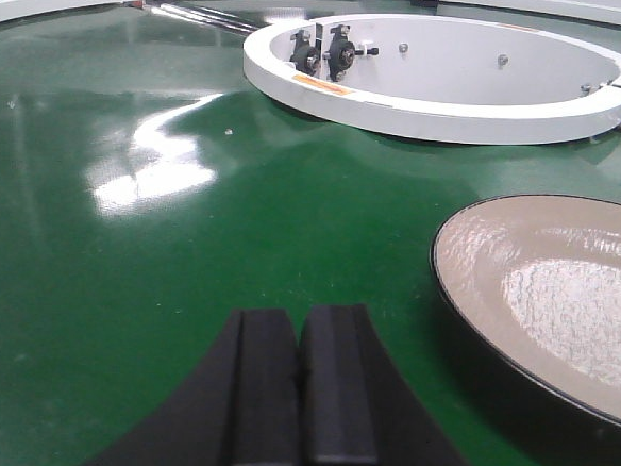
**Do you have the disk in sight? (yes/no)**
Yes.

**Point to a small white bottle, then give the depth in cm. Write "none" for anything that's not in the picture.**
none

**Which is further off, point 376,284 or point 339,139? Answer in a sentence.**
That's point 339,139.

